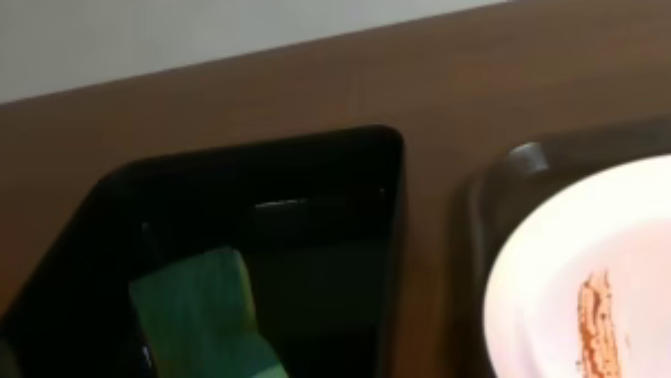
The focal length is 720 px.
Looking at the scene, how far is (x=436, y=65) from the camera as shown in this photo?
535 millimetres

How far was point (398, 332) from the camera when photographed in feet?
1.100

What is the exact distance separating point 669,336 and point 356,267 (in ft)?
0.503

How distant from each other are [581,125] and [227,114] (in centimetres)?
27.0

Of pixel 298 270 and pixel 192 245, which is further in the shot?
pixel 192 245

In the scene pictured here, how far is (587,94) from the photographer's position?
44.8cm

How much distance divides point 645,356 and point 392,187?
0.167 m

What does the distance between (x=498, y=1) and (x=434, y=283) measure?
0.335 metres

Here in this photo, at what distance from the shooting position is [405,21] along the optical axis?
62.1 centimetres

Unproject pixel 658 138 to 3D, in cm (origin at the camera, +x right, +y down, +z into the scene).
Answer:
(17.8, -2.7, 38.3)

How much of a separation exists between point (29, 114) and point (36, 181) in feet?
0.461

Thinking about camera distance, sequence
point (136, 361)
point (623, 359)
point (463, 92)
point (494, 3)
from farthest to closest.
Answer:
point (494, 3) > point (463, 92) > point (136, 361) > point (623, 359)

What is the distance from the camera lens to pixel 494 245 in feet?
1.175

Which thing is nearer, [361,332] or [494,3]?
[361,332]

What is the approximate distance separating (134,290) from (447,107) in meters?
0.236

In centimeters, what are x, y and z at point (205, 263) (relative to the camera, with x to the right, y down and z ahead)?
(-6.2, 3.5, 36.1)

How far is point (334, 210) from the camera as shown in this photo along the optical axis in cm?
41.9

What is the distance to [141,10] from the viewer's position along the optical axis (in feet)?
2.103

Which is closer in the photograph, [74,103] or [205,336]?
[205,336]

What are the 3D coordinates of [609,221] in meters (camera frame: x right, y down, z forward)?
(0.129, 0.015, 0.333)

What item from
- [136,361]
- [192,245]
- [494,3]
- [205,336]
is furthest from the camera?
[494,3]

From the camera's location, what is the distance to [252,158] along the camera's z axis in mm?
421

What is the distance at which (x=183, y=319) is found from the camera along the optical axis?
337 mm
